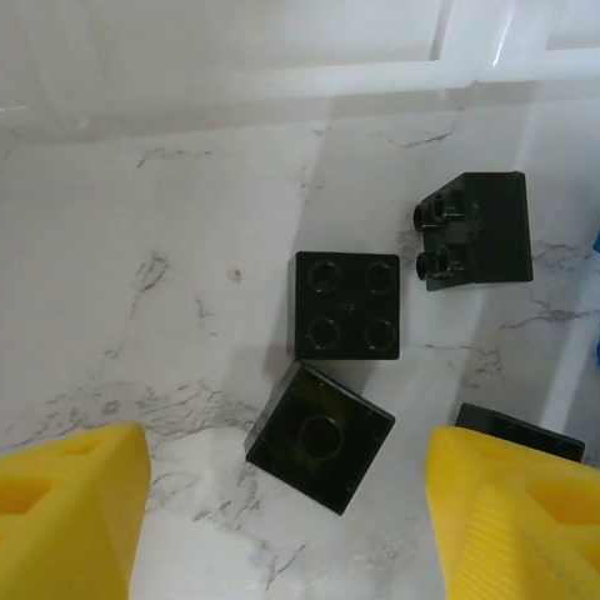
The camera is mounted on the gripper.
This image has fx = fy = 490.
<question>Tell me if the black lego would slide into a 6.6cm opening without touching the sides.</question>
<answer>yes</answer>
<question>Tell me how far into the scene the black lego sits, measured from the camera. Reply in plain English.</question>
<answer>The distance between the lens and the black lego is 13.8cm.</answer>
